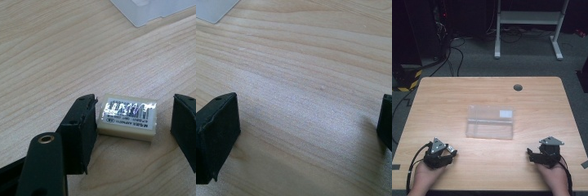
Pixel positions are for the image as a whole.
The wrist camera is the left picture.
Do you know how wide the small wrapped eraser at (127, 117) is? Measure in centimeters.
3 cm, roughly.

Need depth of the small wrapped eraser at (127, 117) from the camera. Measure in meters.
The camera is 0.10 m from the small wrapped eraser at (127, 117).

